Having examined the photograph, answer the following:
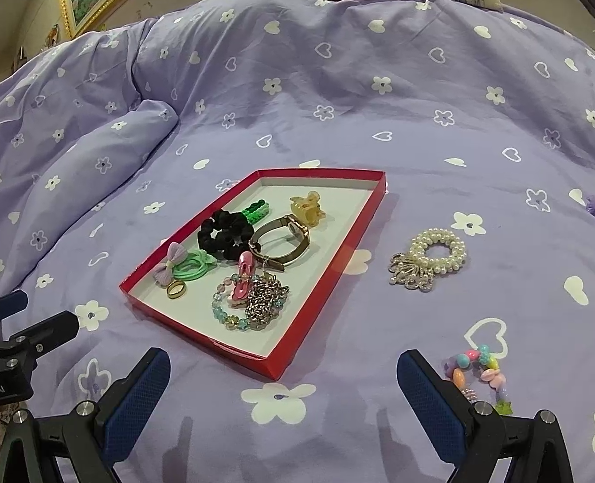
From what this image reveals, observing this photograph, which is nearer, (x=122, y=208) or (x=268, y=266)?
(x=268, y=266)

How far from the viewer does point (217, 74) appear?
588 mm

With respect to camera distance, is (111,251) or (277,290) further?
(111,251)

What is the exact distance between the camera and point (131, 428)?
0.062 metres

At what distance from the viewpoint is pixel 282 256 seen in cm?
26.1

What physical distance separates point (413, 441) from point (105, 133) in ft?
2.737

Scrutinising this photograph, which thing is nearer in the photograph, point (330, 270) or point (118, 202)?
point (330, 270)

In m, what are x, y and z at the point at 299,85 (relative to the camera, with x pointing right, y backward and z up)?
(0.008, -0.531, 0.344)

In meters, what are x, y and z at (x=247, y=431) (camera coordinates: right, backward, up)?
(-0.026, -0.117, -0.100)

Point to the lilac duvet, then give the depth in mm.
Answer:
(320, 79), 510 mm

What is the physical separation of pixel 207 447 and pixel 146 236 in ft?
1.121

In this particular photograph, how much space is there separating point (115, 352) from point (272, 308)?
13.2 centimetres

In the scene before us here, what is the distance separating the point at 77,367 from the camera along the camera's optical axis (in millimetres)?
149

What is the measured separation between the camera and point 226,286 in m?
0.255

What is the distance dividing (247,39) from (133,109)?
479mm

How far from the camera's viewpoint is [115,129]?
0.576m

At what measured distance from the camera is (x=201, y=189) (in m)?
0.461

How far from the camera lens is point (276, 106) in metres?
0.554
